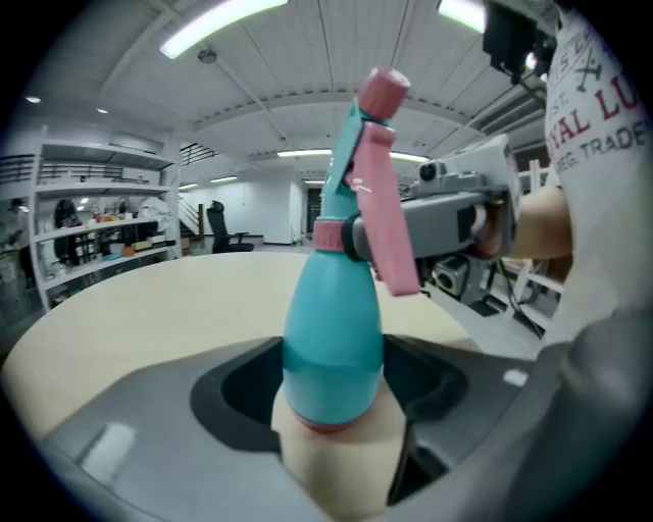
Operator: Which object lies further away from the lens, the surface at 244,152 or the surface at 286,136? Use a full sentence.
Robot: In terms of distance to the camera, between the surface at 244,152 and the surface at 286,136 the larger belongs to the surface at 244,152.
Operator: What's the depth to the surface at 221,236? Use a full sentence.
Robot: The depth at the surface at 221,236 is 1.98 m.
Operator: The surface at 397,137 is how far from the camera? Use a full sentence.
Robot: Looking through the camera, the surface at 397,137 is about 2.65 m away.
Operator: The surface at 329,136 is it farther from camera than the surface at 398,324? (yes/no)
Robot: yes
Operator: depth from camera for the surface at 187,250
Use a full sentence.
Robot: The surface at 187,250 lies at roughly 2.60 m from the camera.
